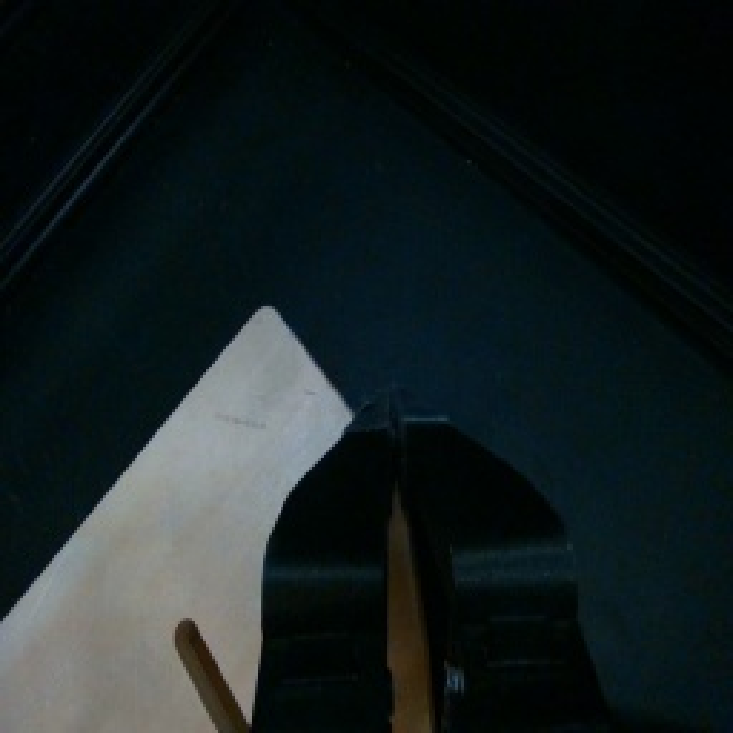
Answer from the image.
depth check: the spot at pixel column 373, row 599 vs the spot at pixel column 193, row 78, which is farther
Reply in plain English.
That would be the spot at pixel column 193, row 78.

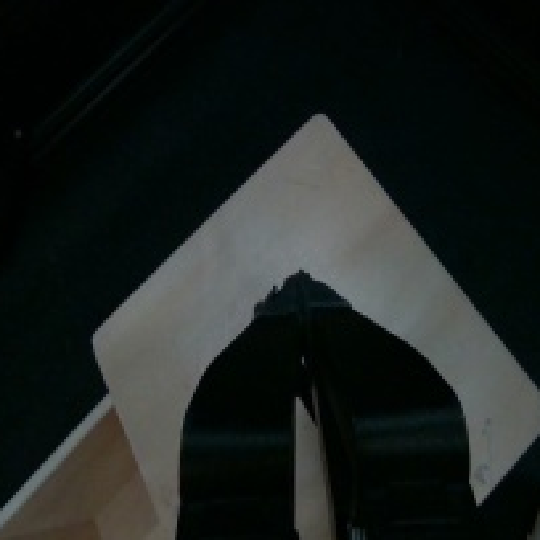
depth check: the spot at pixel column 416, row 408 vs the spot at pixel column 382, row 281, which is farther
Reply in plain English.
That would be the spot at pixel column 382, row 281.

